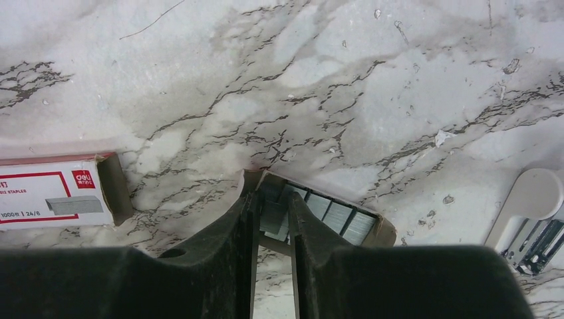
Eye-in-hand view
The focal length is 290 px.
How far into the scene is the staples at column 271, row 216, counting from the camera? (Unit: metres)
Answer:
Maybe 0.158 metres.
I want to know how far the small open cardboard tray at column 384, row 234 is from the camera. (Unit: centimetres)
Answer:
I'd say 15.8 centimetres.
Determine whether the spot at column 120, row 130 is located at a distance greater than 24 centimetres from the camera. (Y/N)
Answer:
N
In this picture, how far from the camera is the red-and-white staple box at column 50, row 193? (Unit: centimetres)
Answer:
Maybe 14.4 centimetres.
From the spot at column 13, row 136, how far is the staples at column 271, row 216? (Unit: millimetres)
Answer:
My estimate is 142 millimetres.
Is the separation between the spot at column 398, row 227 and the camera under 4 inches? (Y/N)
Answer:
N
